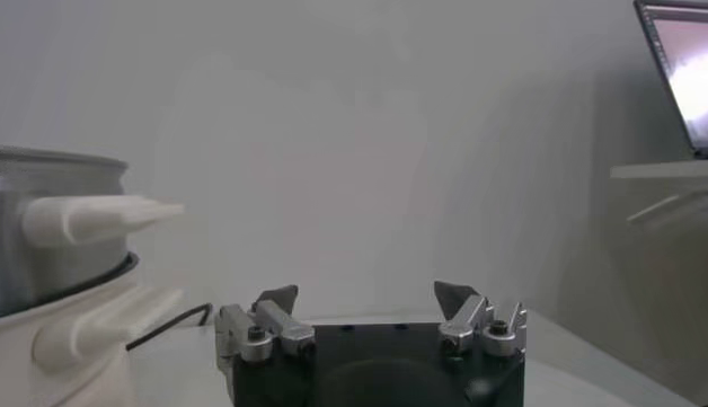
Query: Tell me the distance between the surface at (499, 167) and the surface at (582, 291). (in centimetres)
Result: 26.7 centimetres.
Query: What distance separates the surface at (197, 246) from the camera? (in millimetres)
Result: 545 millimetres.
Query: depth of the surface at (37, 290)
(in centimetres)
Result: 18.8 centimetres.
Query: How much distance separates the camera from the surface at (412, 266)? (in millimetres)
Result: 596 millimetres.
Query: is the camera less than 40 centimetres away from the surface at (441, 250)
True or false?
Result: False.
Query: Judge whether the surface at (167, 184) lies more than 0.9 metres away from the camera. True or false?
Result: False.
